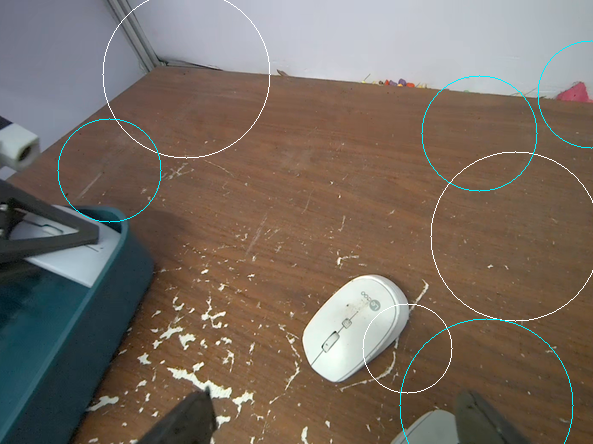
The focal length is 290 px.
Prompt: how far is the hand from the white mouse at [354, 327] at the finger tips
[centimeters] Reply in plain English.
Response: Something like 14.3cm.

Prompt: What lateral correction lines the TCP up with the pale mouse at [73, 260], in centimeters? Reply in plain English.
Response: Best guess: 22.5cm left.

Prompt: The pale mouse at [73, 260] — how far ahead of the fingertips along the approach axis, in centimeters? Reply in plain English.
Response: 15.7cm from the fingertips.

